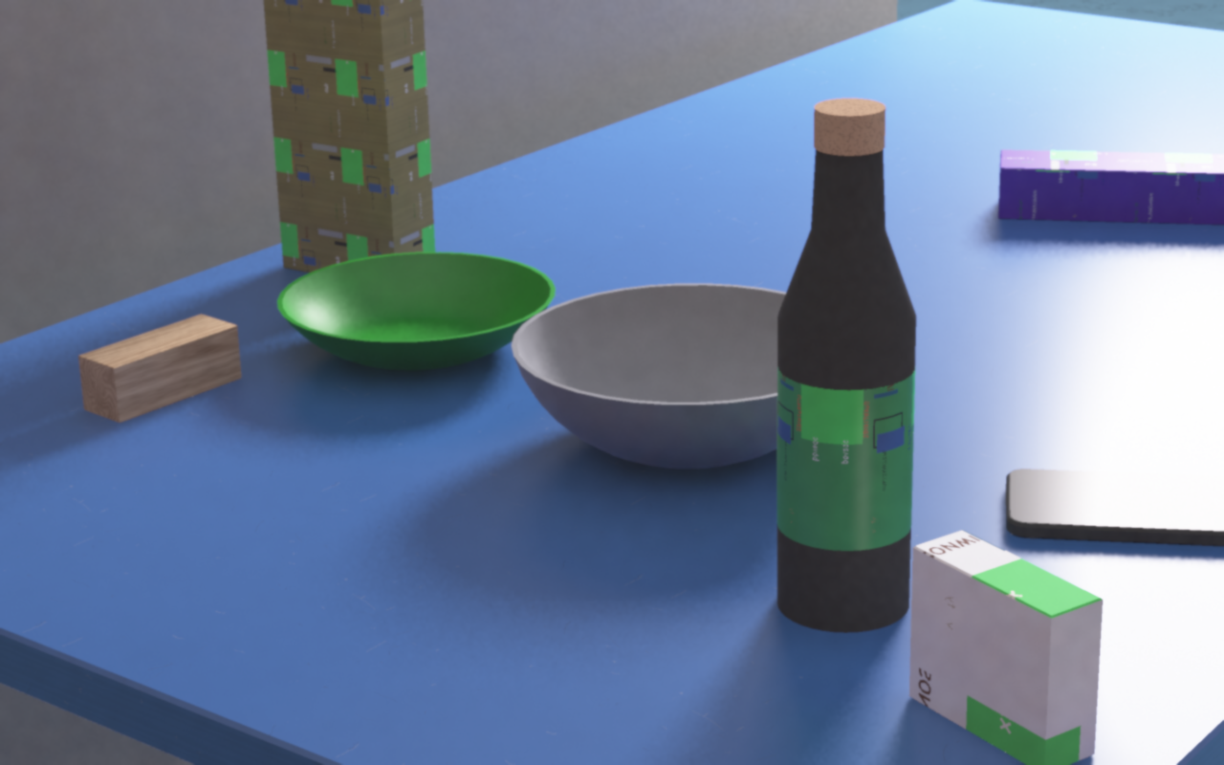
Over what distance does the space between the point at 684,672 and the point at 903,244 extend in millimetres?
615

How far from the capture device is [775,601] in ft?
3.600

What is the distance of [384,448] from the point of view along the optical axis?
127.9 centimetres

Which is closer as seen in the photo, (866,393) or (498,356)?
(866,393)

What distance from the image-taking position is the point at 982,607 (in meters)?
0.956

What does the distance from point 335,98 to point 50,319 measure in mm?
249

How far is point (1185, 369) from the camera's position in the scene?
4.468 ft

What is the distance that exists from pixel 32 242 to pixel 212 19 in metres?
0.205

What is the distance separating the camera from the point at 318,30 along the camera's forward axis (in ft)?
4.888

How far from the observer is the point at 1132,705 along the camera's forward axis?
1.000m

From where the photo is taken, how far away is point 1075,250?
1569 millimetres

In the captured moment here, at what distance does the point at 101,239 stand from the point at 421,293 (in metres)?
0.256

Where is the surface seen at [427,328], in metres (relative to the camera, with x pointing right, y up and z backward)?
(-0.110, 0.032, -1.442)

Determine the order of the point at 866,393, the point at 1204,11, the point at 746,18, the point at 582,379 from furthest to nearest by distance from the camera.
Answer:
the point at 1204,11, the point at 746,18, the point at 582,379, the point at 866,393

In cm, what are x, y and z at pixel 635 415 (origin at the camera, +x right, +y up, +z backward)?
(1.2, -1.6, -118.5)

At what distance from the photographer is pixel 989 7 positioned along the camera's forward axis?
7.407ft
